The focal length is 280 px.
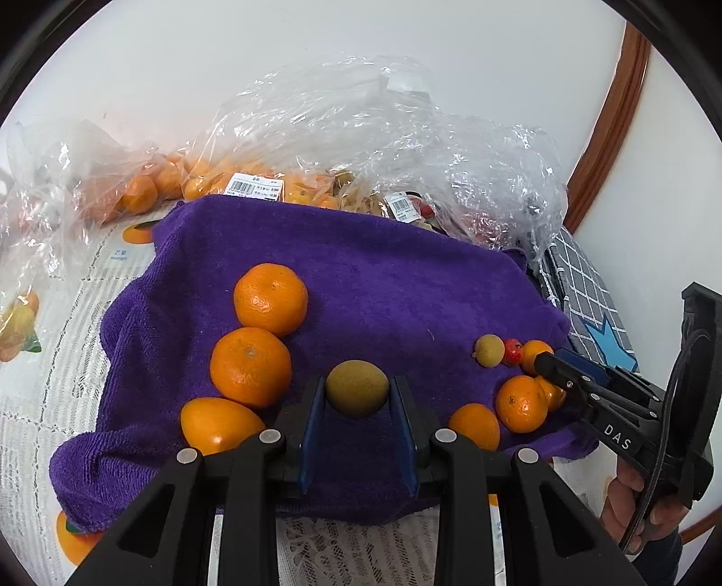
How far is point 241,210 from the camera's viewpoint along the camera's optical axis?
0.643 feet

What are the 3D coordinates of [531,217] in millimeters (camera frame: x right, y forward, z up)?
(220, 284, 120)

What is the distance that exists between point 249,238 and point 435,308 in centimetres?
16.2

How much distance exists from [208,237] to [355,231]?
0.122 meters

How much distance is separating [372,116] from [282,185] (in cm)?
14.6

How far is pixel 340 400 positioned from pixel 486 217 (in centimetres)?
30.4

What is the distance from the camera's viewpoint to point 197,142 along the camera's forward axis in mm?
225

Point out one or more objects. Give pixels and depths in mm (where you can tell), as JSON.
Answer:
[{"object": "brown-green fruit", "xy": [358, 393], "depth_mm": 109}, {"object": "purple towel", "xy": [384, 280], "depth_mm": 232}, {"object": "plain white wall", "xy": [256, 34]}, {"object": "white lace-pattern cloth", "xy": [41, 406]}]

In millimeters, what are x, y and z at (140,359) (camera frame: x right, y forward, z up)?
(-101, 99, -22)

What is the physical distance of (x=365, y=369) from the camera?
0.114m

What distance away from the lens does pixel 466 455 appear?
0.067 m

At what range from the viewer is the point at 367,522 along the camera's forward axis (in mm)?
95

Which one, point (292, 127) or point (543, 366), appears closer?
point (543, 366)

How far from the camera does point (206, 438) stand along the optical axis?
3.52 inches

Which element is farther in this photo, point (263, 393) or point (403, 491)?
point (263, 393)

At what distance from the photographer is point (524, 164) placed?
243 millimetres

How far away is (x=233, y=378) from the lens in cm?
11.1

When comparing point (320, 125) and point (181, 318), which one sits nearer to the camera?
point (181, 318)
